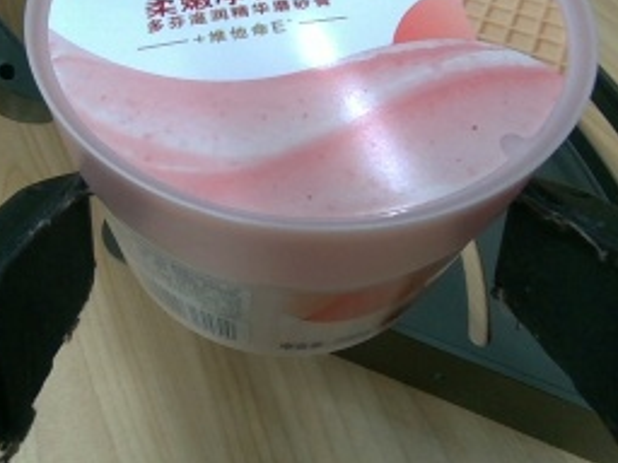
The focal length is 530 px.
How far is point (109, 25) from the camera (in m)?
0.08
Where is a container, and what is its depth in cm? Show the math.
Location: (312, 49)
Endpoints: (59, 121), (575, 121)
Apparent span = 575 - 59 = 516 px
Physical span ≈ 6.8 cm
Depth = focal length · physical span / apparent span = 530 · 6.8 / 516 = 7.0 cm
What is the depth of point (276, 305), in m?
0.07
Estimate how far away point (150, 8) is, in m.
0.08
